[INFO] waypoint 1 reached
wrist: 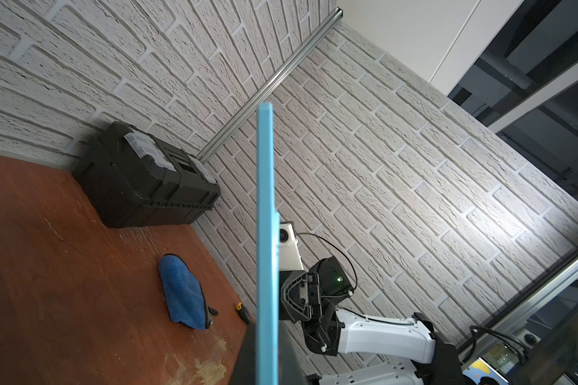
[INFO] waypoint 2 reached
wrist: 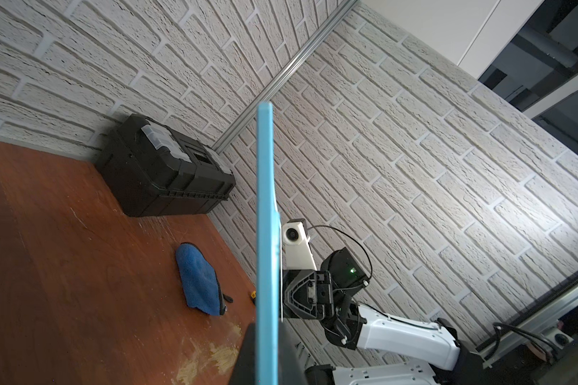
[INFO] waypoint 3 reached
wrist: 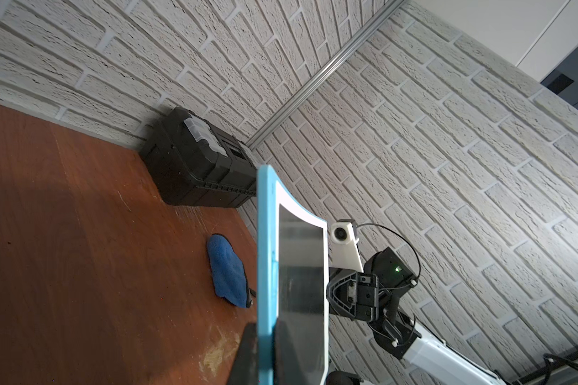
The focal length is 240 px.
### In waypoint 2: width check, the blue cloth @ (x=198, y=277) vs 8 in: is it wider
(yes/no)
No.

